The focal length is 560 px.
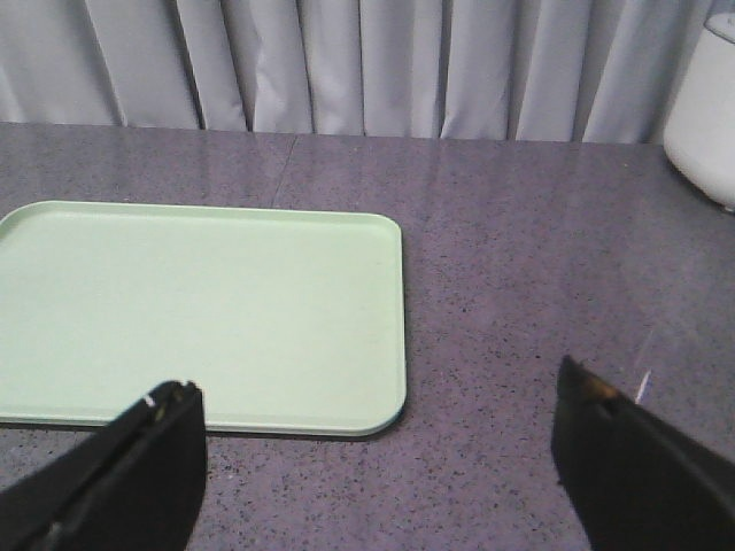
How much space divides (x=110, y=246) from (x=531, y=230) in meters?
0.400

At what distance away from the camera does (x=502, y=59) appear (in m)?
0.679

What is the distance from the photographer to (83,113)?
2.454ft

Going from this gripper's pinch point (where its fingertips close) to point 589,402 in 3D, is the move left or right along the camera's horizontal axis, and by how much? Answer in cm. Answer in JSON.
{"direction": "right", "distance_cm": 3.6}

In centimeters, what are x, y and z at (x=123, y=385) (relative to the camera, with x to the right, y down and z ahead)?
(-16.2, 8.3, 38.5)

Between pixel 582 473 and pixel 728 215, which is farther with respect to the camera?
pixel 728 215

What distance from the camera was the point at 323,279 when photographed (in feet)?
1.591

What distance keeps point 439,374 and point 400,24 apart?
1.446ft

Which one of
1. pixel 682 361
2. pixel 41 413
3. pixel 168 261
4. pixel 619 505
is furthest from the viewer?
pixel 168 261

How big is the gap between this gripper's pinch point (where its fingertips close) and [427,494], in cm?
23.6

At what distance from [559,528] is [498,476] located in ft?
0.136

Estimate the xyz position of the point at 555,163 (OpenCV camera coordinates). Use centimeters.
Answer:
(23.2, -12.0, 68.9)

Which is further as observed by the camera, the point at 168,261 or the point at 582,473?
the point at 168,261

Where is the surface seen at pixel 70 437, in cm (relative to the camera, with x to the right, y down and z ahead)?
(-18.1, 10.9, 35.3)

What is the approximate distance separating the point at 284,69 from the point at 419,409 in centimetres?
48.3

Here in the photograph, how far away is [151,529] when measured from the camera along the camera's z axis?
0.093 m

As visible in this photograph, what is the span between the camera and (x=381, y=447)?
35.2 cm

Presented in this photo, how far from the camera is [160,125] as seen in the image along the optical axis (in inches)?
29.52

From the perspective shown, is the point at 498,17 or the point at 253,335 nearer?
the point at 253,335

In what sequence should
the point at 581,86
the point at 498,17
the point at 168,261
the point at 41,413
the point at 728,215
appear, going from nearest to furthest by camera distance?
the point at 41,413 < the point at 168,261 < the point at 728,215 < the point at 498,17 < the point at 581,86

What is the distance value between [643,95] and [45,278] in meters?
0.689

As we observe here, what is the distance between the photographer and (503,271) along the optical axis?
505 mm

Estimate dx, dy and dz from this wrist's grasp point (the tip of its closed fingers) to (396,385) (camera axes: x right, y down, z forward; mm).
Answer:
(19, 52, 270)

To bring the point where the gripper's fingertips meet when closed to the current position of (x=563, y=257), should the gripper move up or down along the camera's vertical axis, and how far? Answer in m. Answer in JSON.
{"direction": "up", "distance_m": 0.036}

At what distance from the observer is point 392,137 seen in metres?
0.746

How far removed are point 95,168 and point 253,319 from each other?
34.2cm

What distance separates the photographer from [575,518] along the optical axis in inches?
12.49
